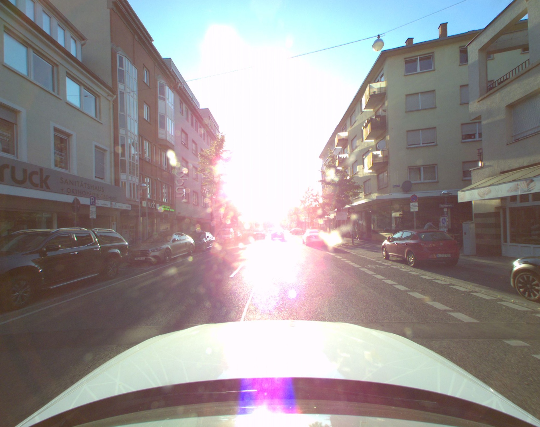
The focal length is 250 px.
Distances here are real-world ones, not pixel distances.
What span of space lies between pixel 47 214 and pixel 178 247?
18.7 ft

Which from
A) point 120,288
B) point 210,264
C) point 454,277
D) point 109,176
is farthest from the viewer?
point 109,176

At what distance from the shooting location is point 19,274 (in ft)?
18.6

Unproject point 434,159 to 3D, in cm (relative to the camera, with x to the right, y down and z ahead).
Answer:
(1360, -432, 2096)

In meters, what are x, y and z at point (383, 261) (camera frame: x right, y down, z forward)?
(5.06, 2.14, 11.14)

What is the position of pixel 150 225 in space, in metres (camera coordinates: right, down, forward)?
(-9.35, 0.98, 19.68)

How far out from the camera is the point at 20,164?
871 cm

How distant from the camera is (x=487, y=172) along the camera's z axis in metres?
11.9

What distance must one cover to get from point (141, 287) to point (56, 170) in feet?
28.6

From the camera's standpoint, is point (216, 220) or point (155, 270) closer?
point (155, 270)

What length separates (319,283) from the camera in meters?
6.73

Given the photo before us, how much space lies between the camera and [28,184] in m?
8.93

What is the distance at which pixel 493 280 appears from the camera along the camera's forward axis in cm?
683

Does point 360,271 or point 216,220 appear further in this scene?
point 216,220

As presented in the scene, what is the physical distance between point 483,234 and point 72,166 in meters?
20.3

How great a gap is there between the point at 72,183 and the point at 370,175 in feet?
81.0

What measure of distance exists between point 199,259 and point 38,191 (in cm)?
683

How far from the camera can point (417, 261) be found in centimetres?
943

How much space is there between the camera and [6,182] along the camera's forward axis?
822 cm

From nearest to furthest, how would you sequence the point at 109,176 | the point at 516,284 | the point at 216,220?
1. the point at 516,284
2. the point at 109,176
3. the point at 216,220

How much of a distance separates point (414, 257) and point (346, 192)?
13941 mm

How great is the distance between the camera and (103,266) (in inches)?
328

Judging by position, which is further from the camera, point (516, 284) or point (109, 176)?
point (109, 176)
